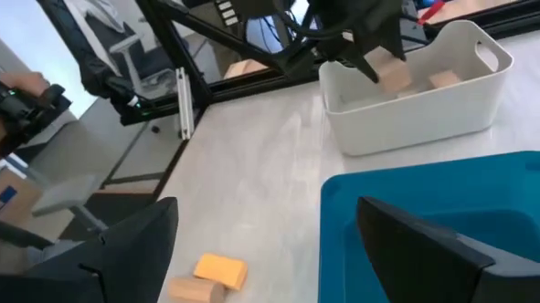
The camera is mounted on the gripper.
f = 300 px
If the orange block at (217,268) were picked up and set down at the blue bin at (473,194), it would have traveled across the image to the right.
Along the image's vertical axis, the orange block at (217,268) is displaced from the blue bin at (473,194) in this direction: down.
